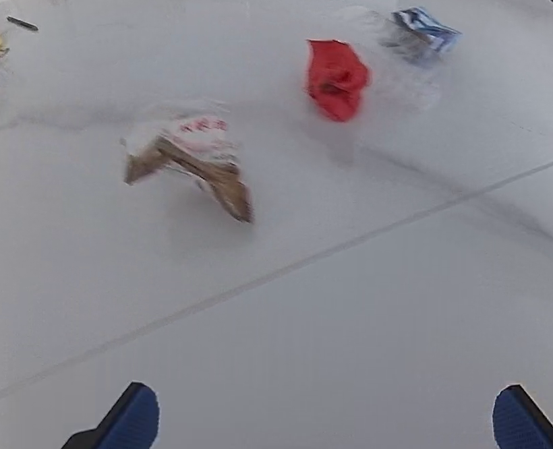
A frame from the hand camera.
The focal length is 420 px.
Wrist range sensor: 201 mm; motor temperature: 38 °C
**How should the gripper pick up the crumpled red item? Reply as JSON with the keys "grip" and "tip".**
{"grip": "gentle pinch", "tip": "Close the fingers around its bunched middle and lift slowly."}

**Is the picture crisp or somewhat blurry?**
Somewhat blurry

**Tell me how far into the scene the point at (269, 4) sits, measured from the camera. Use a full sentence.**
The estimated depth of the point at (269, 4) from the camera is 48.0 centimetres.

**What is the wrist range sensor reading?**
201 mm

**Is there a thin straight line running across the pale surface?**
Yes, a thin straight line runs diagonally across the surface.

